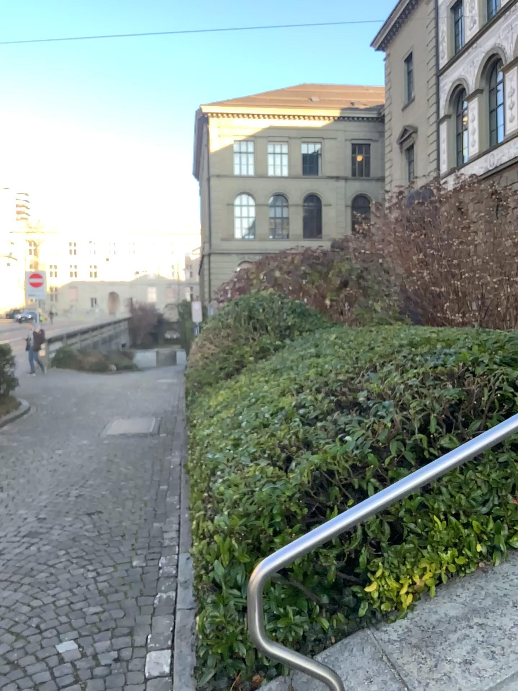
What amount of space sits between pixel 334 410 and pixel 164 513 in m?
2.46

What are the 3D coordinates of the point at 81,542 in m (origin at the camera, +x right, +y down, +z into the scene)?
(-1.31, 1.52, 4.30)

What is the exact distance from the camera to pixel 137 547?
4.24 metres

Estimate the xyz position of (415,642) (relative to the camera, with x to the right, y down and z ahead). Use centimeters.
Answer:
(59, 115, 219)

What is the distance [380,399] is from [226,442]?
110 centimetres

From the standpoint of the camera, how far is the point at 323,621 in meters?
2.40

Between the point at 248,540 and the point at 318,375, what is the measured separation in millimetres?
1760

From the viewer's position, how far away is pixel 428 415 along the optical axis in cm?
258

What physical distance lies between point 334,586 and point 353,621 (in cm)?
16

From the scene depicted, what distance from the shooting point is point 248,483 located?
8.81 ft

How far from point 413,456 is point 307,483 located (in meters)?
0.46

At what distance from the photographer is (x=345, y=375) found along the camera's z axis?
148 inches

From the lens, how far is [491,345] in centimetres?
319

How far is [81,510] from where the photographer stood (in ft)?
16.3

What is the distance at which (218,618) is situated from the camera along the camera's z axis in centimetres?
258

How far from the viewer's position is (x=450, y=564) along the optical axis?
2455mm

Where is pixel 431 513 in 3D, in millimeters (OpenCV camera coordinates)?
(733, 737, 2445)

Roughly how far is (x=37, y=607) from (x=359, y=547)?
6.77ft
